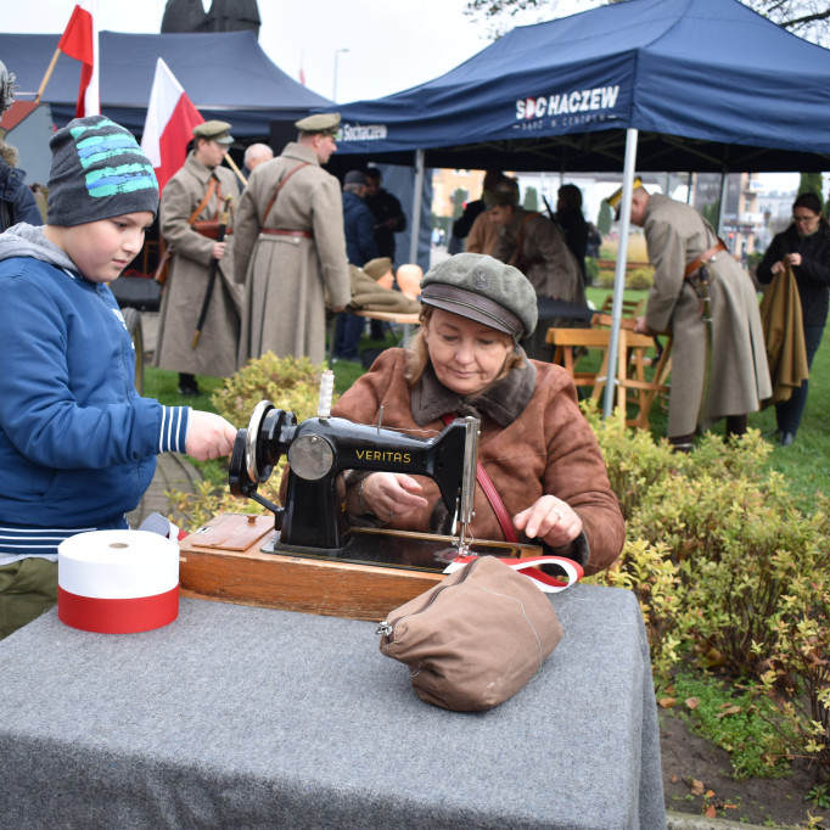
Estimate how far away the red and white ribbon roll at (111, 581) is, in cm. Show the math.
Edges: (58, 581), (179, 581)
Actual size ~ 19.9 cm
Size in pixels = 179 - 58 = 121 px
Focal length ~ 950 px
Distance = focal length * actual size / size in pixels = 950 * 19.9 / 121 = 156.2 cm
